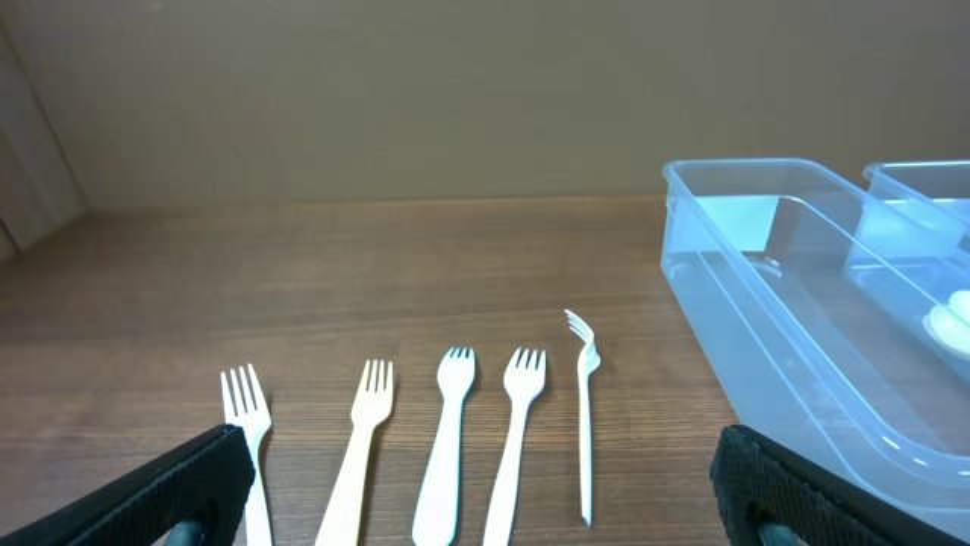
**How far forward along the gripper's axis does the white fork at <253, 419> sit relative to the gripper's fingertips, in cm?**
Roughly 17.5 centimetres.

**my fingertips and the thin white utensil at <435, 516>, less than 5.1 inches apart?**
no

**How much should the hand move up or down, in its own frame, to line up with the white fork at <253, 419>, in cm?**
The up/down offset of the white fork at <253, 419> from the tool axis, in the gripper frame, is 15.5 centimetres down.

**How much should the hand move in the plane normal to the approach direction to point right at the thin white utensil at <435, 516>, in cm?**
The gripper should go 2.6 centimetres left and 15.7 centimetres down.

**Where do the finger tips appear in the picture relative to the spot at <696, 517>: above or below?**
In the picture, the finger tips are above the spot at <696, 517>.

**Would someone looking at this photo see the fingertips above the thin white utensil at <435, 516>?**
Yes.

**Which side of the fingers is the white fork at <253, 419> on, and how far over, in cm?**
Estimate: 15.2 centimetres left.

